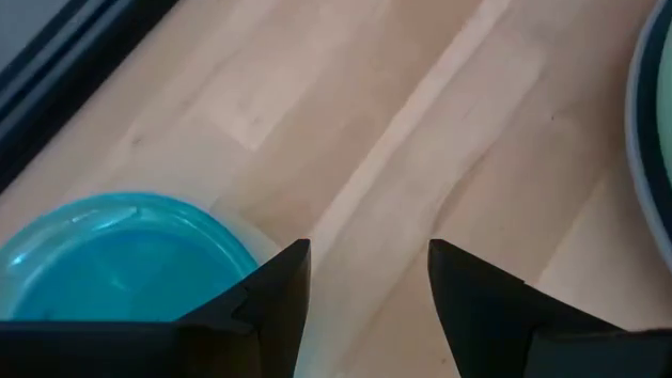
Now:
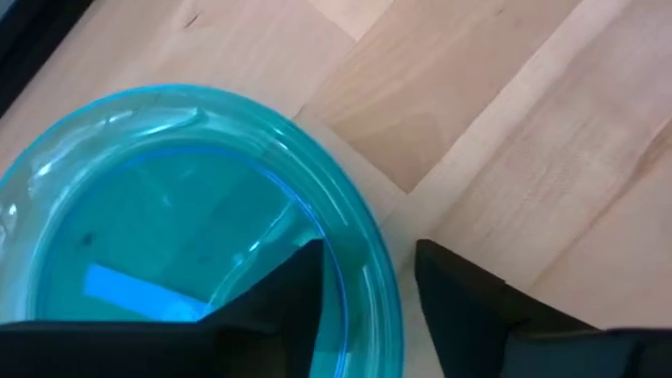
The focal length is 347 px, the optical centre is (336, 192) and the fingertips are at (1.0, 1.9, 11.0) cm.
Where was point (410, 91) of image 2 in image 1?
[290, 186]
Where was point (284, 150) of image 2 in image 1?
[201, 232]
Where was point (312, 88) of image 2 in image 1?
[223, 186]
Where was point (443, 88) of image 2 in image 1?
[312, 181]
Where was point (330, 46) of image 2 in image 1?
[235, 157]
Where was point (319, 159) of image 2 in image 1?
[226, 236]
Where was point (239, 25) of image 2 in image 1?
[171, 144]
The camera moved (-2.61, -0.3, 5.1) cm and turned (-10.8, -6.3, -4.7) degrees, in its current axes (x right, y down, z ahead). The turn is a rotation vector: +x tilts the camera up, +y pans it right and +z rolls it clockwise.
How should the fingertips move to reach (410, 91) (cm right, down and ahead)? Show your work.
Match in image 1: (290, 186)
Lens distortion: small
Without the rotation = (290, 186) rotated by (10.8, 6.3, 4.7) degrees = (331, 118)
Disparity in x = 331 - 410 = -79 px
Pixels from centre = 331 - 336 = -5 px
Depth = (focal length × move right - pixels from centre × move ahead) / disparity = (347 × (-2.61) - (-5) × 5.1) / (-79) = (-905.67 - (-25.5)) / (-79) = -880.17 / (-79) = 11.1 cm
Right of the camera = (x - centre x) × depth / focal length = (410 - 336) × 11.1 / 347 = 2.4 cm
Down from the camera = (y - centre y) × depth / focal length = (91 - 192) × 11.1 / 347 = -3.2 cm
From the fingertips = (right, down, depth) - fingertips = (2.4, -3.2, 11.1) - (1.0, 1.9, 11.0) = (1.4, -5.1, 0.1) cm
Is that point where the fingertips would close? no
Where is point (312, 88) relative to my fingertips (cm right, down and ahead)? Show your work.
Match in image 1: (223, 186)
Lens distortion: small
Without the rotation = (223, 186) rotated by (10.8, 6.3, 4.7) degrees = (265, 113)
Disparity in x = 265 - 312 = -47 px
Pixels from centre = 265 - 336 = -71 px
Depth = (focal length × move right - pixels from centre × move ahead) / disparity = (347 × (-2.61) - (-71) × 5.1) / (-47) = (-905.67 - (-362.1)) / (-47) = -543.57 / (-47) = 11.6 cm
Right of the camera = (x - centre x) × depth / focal length = (312 - 336) × 11.6 / 347 = -0.8 cm
Down from the camera = (y - centre y) × depth / focal length = (88 - 192) × 11.6 / 347 = -3.5 cm
From the fingertips = (right, down, depth) - fingertips = (-0.8, -3.5, 11.6) - (1.0, 1.9, 11.0) = (-1.8, -5.4, 0.6) cm
Is that point where the fingertips would close? no
